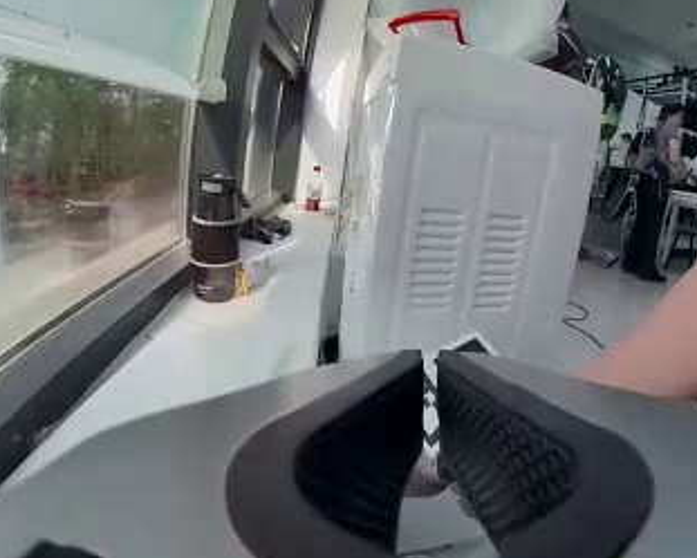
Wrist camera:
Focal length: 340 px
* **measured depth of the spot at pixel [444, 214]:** 34.0 centimeters.
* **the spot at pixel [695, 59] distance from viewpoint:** 222.6 centimeters.
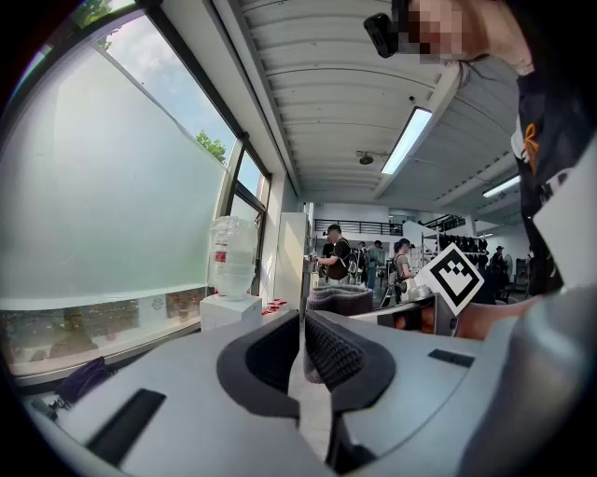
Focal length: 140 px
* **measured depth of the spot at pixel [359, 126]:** 147.6 centimeters.
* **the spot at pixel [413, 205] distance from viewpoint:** 292.4 centimeters.
